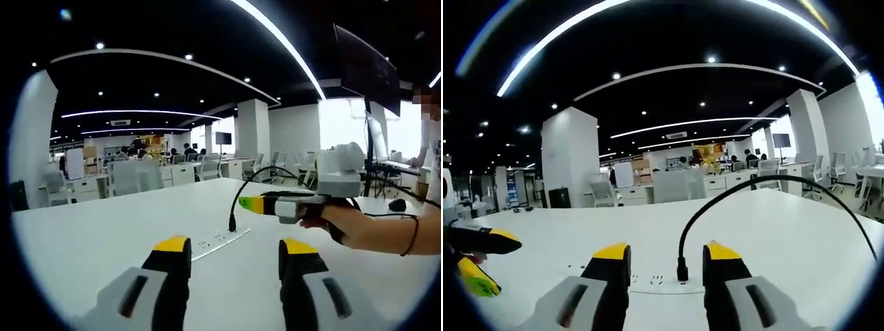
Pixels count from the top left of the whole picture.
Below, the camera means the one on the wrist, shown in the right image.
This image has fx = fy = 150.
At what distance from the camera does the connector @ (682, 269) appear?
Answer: 17.7 cm
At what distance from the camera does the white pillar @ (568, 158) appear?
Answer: 227.9 cm
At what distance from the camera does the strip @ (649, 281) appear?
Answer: 18.9 cm
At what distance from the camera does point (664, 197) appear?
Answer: 127.0 cm
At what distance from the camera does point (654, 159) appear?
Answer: 563.3 cm
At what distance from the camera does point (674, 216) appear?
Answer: 53.6 cm
